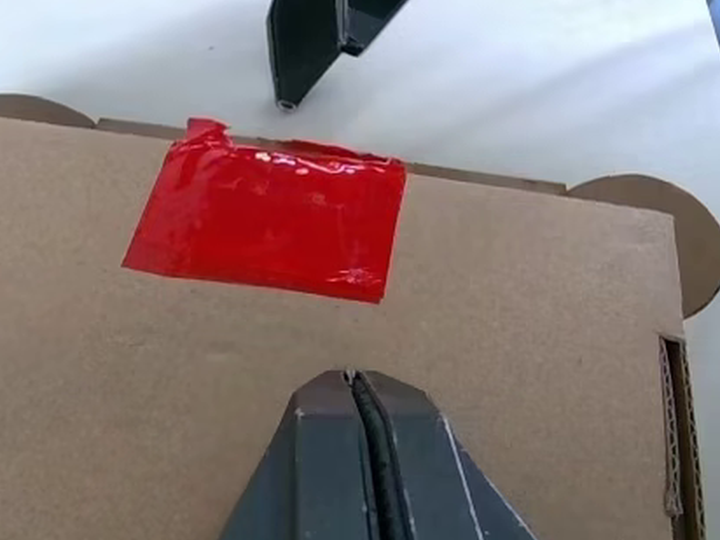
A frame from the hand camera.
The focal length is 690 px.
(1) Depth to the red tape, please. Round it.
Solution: 5 inches from the camera.
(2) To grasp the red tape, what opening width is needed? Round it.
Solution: Approximately 2 inches.
